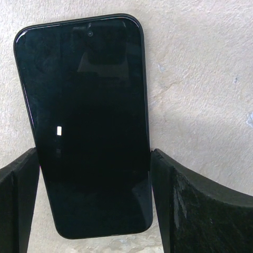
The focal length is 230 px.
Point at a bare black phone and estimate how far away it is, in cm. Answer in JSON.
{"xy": [86, 95], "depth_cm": 13.3}
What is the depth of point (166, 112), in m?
0.145
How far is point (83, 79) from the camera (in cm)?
13.0
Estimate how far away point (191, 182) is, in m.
0.089
